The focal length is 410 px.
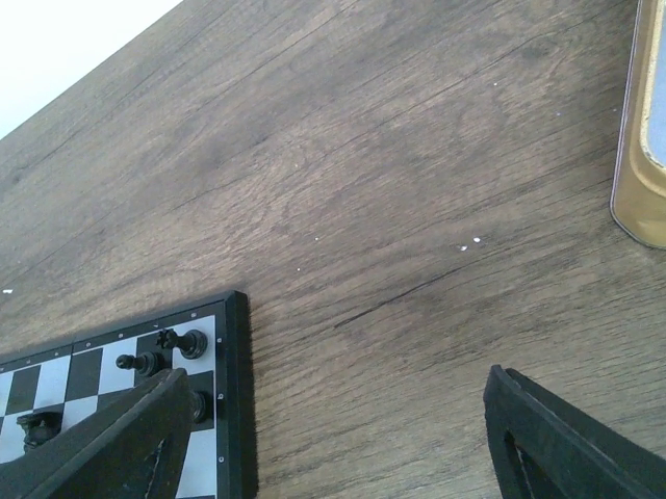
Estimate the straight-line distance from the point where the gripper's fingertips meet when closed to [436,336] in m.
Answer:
0.122

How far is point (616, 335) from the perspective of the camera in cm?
17.4

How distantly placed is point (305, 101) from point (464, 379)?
220mm

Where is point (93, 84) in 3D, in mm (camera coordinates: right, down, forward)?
(-268, -186, 452)

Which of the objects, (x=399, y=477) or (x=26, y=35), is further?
(x=26, y=35)

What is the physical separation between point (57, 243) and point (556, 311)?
0.406m

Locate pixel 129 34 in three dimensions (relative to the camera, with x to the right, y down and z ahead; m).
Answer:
(-0.239, -0.255, 0.477)

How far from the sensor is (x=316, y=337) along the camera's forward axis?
23.2cm

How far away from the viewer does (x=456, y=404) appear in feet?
0.624

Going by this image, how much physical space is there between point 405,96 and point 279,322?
0.545 ft

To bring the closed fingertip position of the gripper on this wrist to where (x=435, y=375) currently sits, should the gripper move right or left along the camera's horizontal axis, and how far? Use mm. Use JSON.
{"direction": "right", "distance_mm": 50}

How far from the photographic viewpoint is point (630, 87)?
19.9 cm

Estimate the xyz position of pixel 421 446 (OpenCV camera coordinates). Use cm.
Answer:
(4.3, 9.3, 19.0)

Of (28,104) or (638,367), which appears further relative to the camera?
(28,104)

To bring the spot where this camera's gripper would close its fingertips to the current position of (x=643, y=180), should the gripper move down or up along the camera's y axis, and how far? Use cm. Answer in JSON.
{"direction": "up", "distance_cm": 6.0}

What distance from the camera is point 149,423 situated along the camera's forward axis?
0.075m

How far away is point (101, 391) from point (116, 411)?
23.4 centimetres

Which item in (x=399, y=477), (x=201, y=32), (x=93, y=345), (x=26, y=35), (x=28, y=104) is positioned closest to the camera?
(x=399, y=477)

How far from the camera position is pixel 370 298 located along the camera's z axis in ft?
0.743

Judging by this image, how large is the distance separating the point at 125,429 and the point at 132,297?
26.7 cm

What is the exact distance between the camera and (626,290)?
177 mm

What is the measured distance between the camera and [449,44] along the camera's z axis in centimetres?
26.4

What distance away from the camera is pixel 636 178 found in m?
0.150

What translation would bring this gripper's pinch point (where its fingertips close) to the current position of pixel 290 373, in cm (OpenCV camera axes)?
(-2.4, 3.7, 13.6)

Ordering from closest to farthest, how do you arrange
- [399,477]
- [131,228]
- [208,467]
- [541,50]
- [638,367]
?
[638,367]
[399,477]
[208,467]
[541,50]
[131,228]

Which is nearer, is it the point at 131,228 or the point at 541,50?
the point at 541,50

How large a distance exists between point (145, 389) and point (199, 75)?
1.171 feet
